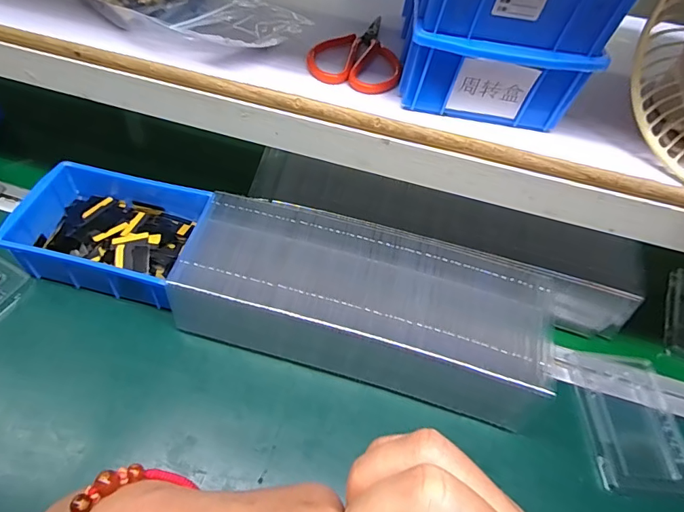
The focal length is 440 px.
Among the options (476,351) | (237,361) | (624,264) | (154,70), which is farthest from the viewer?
(624,264)

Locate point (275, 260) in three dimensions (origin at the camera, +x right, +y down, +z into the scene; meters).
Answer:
(-0.065, 0.005, 0.416)

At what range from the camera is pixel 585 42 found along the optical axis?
0.31m

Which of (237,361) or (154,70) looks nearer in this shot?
(154,70)

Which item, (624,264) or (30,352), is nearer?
(30,352)

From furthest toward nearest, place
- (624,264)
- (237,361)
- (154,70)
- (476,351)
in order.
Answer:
1. (624,264)
2. (237,361)
3. (476,351)
4. (154,70)

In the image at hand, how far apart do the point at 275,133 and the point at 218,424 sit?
271mm

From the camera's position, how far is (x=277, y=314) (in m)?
0.38

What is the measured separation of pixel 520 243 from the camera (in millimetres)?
487

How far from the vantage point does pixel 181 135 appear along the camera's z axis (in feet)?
2.89

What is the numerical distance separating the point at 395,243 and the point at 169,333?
0.25 meters

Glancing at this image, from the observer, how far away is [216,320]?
402mm

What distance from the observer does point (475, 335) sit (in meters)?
0.41

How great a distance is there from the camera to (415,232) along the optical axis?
47.2 cm

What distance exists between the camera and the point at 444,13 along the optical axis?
299mm

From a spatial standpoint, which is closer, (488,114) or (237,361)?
(488,114)

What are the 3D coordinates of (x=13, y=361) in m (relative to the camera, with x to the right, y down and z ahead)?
(-0.321, 0.104, 0.397)

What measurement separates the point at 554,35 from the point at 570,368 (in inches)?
13.57

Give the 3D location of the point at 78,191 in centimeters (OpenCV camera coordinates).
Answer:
(-32.5, -7.9, 50.7)

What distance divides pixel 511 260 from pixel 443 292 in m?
0.09

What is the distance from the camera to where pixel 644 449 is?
18.17 inches

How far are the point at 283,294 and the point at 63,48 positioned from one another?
0.29m

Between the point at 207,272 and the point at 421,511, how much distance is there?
0.32 m
